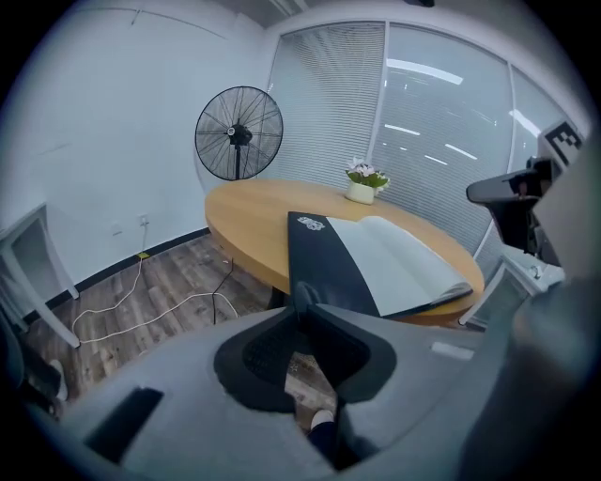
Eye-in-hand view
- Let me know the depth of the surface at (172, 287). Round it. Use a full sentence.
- Judging by eye, the surface at (172, 287) is 31 inches from the camera.
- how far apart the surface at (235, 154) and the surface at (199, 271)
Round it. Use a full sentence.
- The distance separating the surface at (235, 154) and the surface at (199, 271) is roughly 41 inches.
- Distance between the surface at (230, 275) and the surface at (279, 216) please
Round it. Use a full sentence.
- The 3D distance between the surface at (230, 275) and the surface at (279, 216) comes to 39 inches.
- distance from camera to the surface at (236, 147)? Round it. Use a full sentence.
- The camera's distance to the surface at (236, 147) comes out to 40 inches.
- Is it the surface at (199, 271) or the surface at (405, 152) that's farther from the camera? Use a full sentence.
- Of the two, the surface at (199, 271) and the surface at (405, 152), the farther is the surface at (199, 271).
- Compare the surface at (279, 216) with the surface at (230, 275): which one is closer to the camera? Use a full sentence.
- Comparing how far the surface at (279, 216) and the surface at (230, 275) are from the camera, the nearer is the surface at (279, 216).
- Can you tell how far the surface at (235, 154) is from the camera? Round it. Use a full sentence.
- The depth of the surface at (235, 154) is 42 inches.
